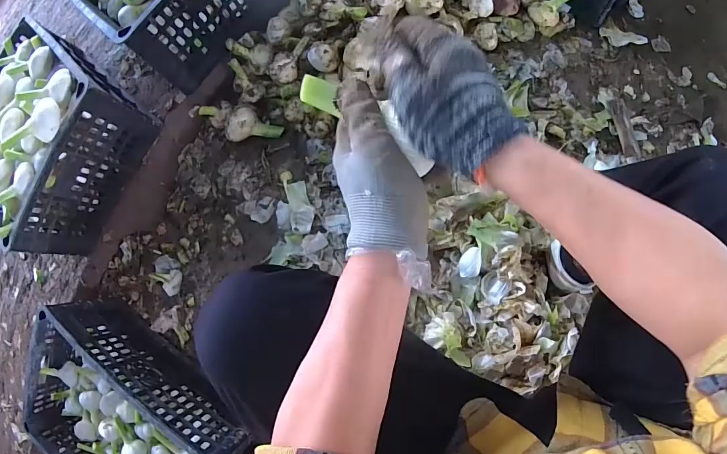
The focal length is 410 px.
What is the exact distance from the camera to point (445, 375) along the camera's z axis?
363mm

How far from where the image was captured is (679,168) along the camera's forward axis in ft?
0.823

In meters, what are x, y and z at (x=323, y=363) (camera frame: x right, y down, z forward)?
(-0.029, 0.090, 0.265)

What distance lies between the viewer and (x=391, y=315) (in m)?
0.282

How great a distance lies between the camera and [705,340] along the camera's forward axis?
181 millimetres

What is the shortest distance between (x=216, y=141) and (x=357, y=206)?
63.5 centimetres

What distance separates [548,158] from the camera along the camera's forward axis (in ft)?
0.714

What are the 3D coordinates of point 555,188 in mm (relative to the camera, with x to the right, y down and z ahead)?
(107, -24, 214)

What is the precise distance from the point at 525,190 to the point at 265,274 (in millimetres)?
207

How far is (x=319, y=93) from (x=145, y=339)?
0.677 m

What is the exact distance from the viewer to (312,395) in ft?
0.853

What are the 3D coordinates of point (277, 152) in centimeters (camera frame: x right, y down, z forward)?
(-16.6, -14.3, 76.4)

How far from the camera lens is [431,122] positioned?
0.235 metres

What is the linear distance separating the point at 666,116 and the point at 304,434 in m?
0.874

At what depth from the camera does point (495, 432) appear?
32.5 cm

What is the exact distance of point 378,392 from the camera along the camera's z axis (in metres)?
0.279
